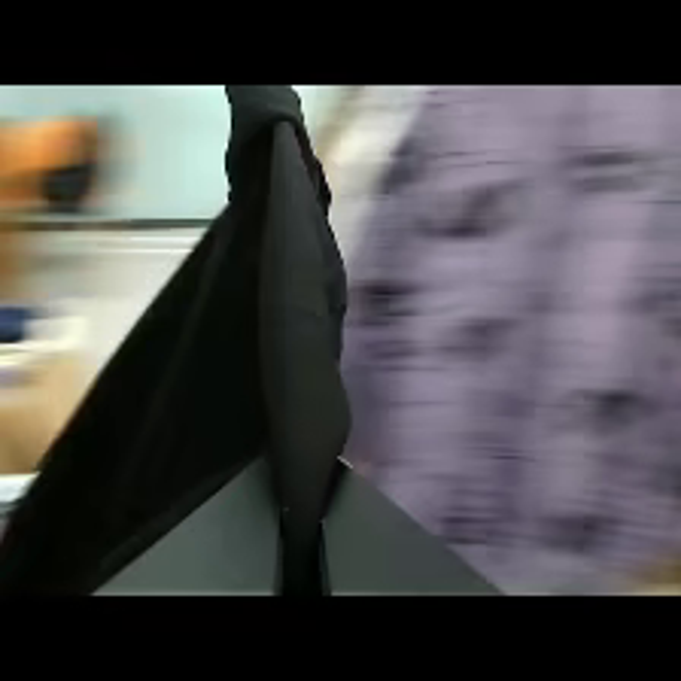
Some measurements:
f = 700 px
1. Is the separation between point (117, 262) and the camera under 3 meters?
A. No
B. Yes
B. Yes
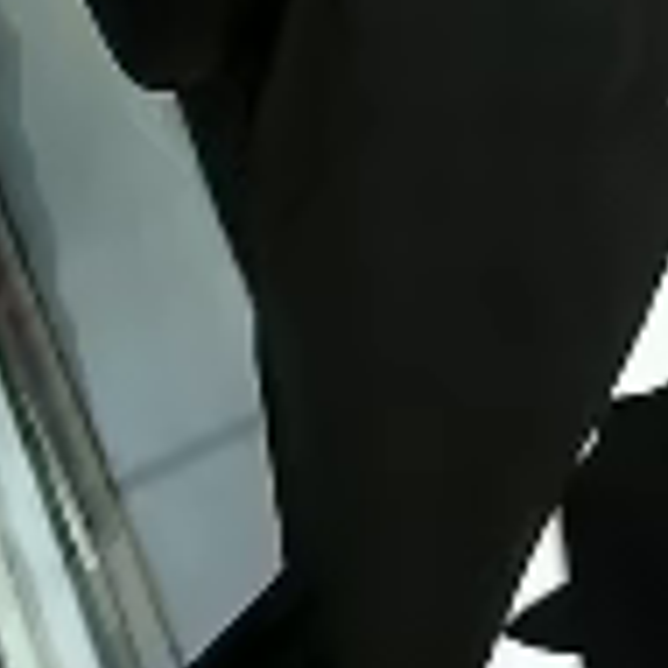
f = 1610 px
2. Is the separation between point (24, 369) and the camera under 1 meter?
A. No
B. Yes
B. Yes
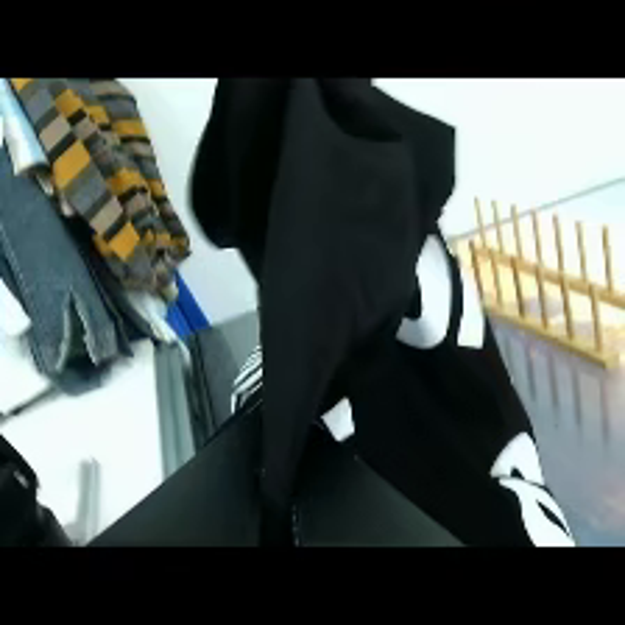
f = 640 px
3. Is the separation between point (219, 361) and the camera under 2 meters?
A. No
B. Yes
B. Yes
